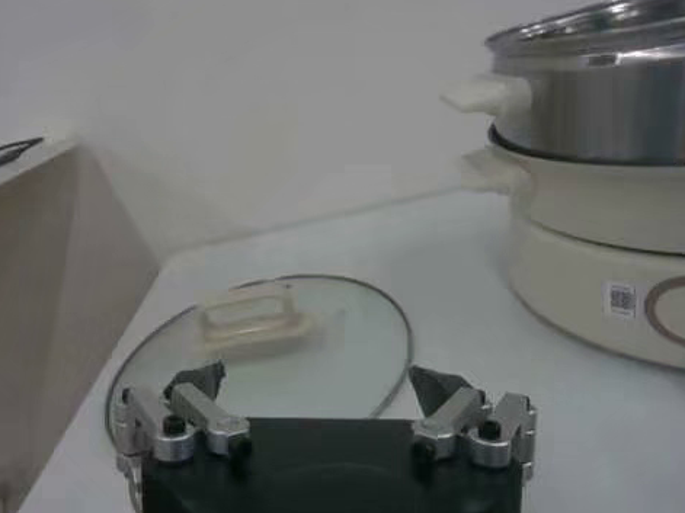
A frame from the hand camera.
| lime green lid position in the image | not in this picture |
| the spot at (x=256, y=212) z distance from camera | 71.9 centimetres |
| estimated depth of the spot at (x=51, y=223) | 71.1 centimetres |
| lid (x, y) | (x=271, y=350) |
